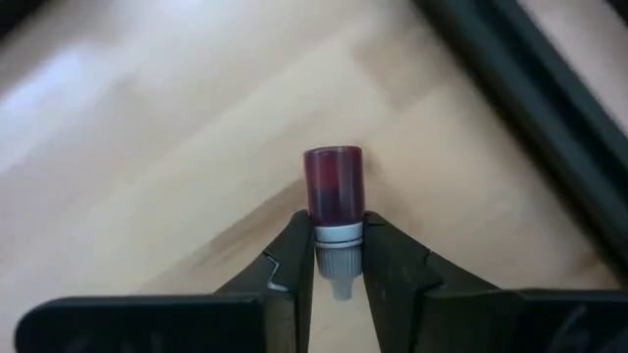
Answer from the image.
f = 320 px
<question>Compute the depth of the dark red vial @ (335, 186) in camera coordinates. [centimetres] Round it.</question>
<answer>9 centimetres.</answer>
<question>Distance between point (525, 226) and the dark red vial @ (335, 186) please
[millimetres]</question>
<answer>80 millimetres.</answer>
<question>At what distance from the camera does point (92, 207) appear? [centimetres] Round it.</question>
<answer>15 centimetres.</answer>
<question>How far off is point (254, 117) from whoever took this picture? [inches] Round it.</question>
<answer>5 inches.</answer>
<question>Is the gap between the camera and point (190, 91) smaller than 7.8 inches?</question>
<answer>Yes.</answer>
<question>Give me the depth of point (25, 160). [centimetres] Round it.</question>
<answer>16 centimetres.</answer>
